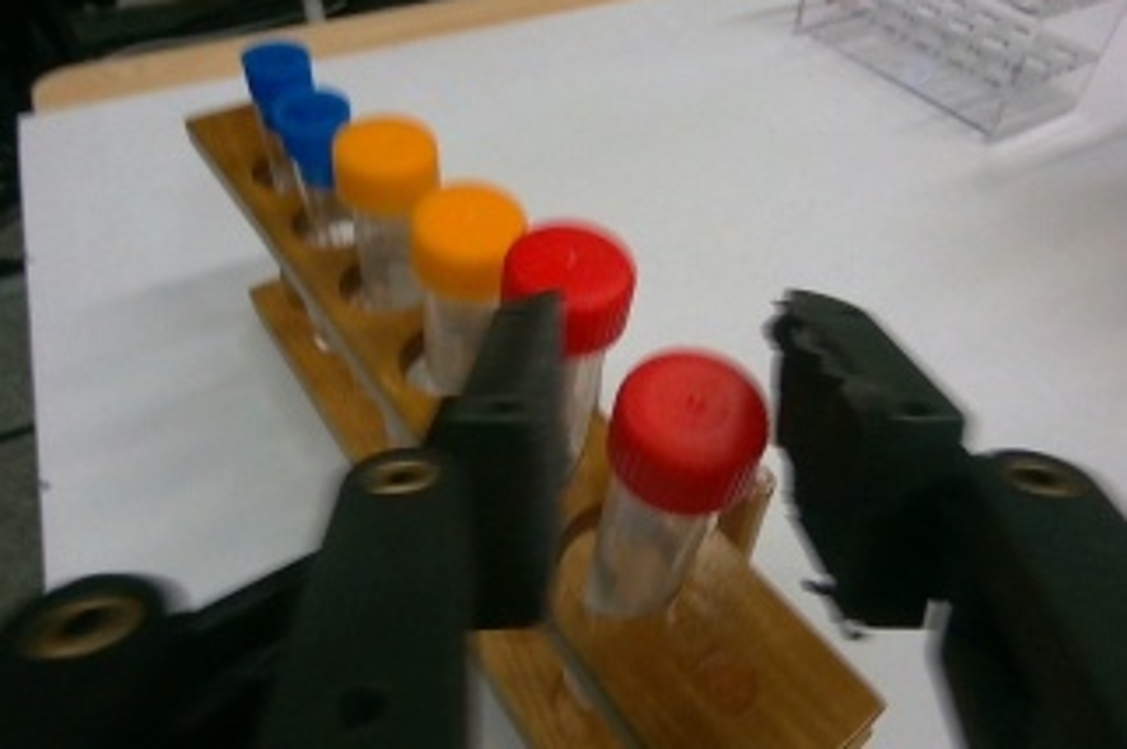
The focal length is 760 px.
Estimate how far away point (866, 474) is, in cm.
7.4
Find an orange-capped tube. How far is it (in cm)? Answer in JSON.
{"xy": [386, 176], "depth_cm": 15.8}
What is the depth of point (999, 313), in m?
0.311
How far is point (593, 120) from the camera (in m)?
0.407
